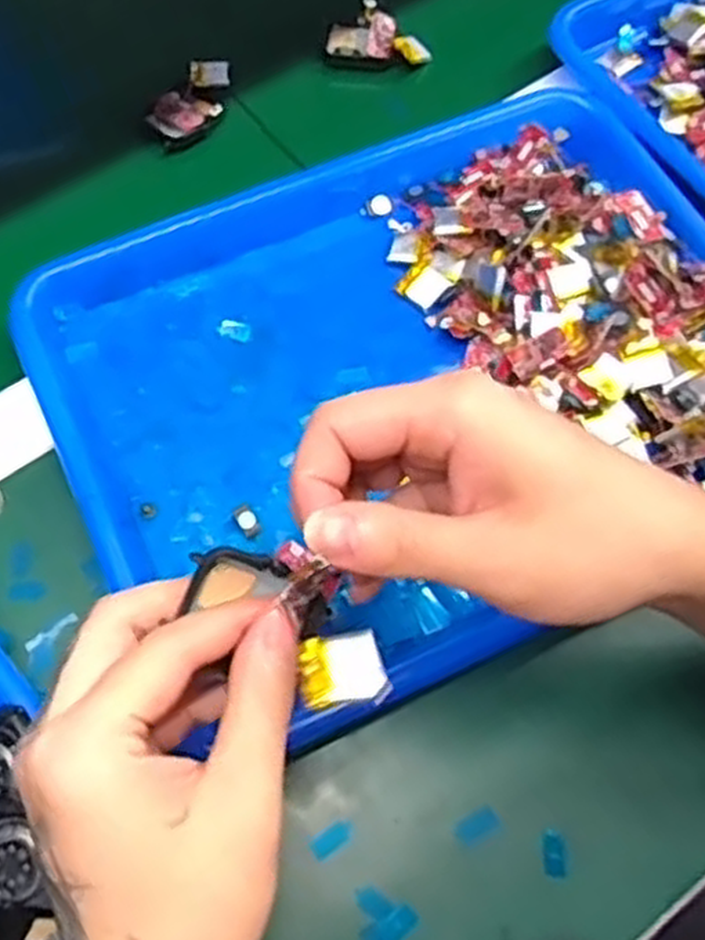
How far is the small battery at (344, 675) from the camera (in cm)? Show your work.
Opposite edges: (298, 686), (386, 668)
Actual span: about 2.5 cm
Apparent span = sqrt((386 - 298)^2 + (686 - 668)^2) = 90 px
Focal length: about 920 px
Depth = focal length * actual span / apparent span = 920 * 2.5 / 90 = 25.6 cm
